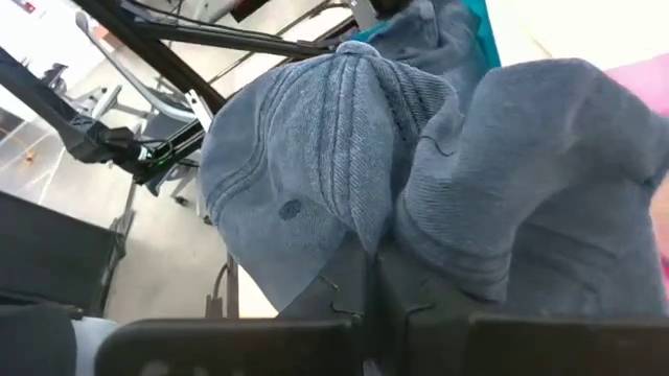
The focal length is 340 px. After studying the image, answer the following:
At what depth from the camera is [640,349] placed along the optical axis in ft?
0.12

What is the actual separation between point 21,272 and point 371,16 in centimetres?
227.0

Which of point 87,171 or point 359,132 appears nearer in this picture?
point 359,132

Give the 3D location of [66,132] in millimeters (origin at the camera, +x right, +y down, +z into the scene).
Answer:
(-480, -106, 609)

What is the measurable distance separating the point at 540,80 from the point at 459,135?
2.4cm

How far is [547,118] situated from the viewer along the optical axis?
0.09 meters

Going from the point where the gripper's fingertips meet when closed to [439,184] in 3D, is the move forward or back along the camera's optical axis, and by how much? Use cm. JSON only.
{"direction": "back", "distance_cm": 1.9}

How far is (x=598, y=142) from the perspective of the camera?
9.1cm

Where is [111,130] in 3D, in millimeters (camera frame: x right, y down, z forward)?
(-436, -120, 667)

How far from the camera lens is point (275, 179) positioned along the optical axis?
119 mm

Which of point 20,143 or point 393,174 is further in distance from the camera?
point 20,143

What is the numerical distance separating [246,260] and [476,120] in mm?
96

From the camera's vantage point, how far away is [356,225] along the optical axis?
9.7 centimetres

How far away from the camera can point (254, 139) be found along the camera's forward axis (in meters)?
0.12

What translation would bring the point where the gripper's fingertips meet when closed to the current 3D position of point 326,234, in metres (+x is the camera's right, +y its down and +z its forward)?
(-0.012, -0.004, 0.002)

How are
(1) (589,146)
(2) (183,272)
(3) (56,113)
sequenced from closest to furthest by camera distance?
(1) (589,146)
(3) (56,113)
(2) (183,272)

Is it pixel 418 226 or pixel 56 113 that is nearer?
pixel 418 226

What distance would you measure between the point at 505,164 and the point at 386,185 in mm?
32

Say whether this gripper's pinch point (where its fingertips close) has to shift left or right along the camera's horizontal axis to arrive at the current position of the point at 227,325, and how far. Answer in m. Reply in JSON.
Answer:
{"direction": "left", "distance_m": 0.021}

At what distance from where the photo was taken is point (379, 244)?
9.3 cm

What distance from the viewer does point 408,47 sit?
456mm

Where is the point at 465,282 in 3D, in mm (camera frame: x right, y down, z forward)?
(36, 25, 92)

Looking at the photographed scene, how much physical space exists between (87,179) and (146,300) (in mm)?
2024

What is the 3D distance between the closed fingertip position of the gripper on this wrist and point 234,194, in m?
0.06

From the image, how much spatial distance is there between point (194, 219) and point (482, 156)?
213.6cm

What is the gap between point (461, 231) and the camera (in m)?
0.09

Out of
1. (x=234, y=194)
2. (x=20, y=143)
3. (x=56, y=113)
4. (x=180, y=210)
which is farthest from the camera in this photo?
(x=20, y=143)
